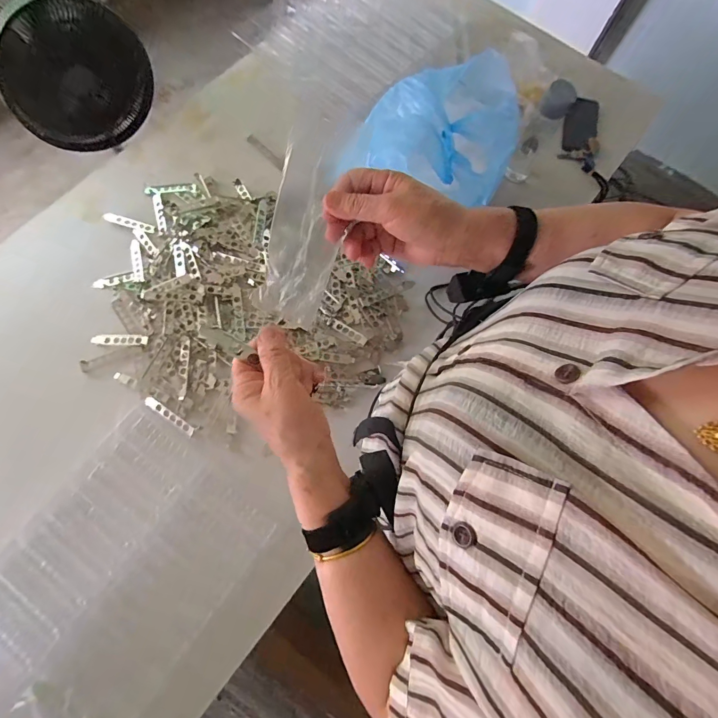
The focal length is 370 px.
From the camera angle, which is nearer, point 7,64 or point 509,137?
point 509,137

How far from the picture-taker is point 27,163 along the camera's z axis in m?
1.566

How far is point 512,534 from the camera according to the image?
18.7cm

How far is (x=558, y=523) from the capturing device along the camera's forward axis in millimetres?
173

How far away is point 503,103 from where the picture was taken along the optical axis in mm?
670

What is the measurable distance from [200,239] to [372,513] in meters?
0.659

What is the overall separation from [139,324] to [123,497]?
0.316 metres

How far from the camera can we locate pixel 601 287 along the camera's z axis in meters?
0.228

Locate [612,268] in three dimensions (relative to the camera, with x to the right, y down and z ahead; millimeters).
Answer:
(152, -54, 225)

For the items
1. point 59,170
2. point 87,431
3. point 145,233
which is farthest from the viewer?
point 59,170

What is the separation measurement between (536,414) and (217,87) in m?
1.017

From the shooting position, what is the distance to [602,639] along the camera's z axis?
0.502 feet

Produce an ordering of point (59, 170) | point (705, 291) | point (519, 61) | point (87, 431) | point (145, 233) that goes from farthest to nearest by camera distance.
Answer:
point (59, 170) > point (519, 61) > point (145, 233) > point (87, 431) > point (705, 291)

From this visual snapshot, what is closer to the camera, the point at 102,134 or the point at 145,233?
the point at 145,233

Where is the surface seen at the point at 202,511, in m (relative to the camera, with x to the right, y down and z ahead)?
(-0.265, 0.258, 0.633)

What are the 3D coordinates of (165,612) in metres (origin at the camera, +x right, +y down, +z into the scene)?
(-0.301, 0.395, 0.584)

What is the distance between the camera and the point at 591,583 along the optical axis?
6.34 inches

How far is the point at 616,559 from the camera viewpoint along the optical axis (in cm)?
15.3

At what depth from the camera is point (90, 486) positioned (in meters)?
0.632

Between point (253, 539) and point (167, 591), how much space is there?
0.145 m

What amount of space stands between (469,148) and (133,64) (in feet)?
2.778

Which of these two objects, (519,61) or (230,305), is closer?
(230,305)

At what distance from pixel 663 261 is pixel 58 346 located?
2.911ft
